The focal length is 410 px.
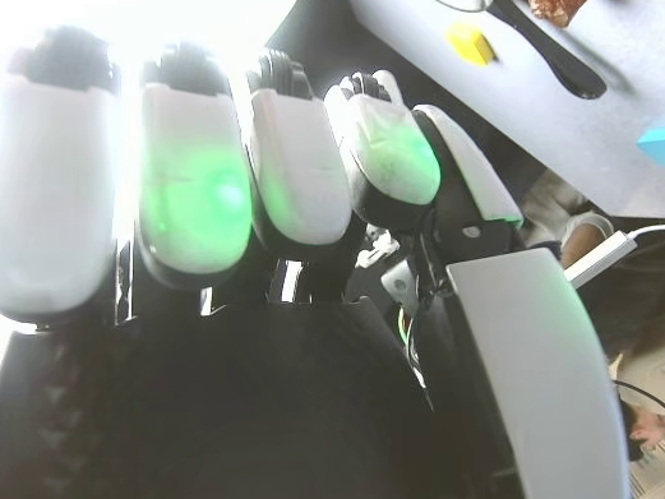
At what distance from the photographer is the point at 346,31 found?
2.397ft

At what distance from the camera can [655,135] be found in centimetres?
36.9

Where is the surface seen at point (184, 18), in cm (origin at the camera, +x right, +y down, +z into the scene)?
(-19.7, -30.8, 52.3)

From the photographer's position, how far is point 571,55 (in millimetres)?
354

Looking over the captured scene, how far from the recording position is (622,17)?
0.939 ft

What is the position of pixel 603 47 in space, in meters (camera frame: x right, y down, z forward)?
(0.219, -0.163, 0.328)

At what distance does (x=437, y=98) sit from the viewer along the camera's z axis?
2.473ft

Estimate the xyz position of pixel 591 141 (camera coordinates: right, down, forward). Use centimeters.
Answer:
(30.7, -12.9, 48.7)

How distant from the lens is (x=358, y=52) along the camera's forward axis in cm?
75.3

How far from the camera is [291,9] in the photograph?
61.8cm

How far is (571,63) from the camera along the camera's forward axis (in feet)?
1.163

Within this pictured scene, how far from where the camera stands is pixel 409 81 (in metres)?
0.759
